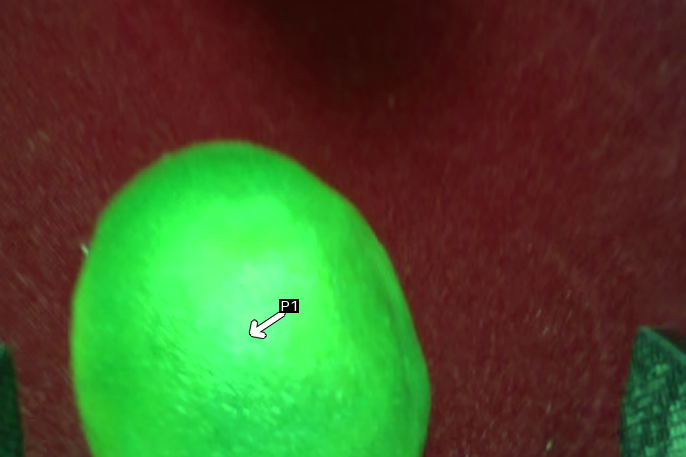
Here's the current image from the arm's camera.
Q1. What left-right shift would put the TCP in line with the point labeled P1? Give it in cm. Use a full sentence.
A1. Compared with the fingertips, the point labeled P1 sits off to the side by 1.0 cm to the left.

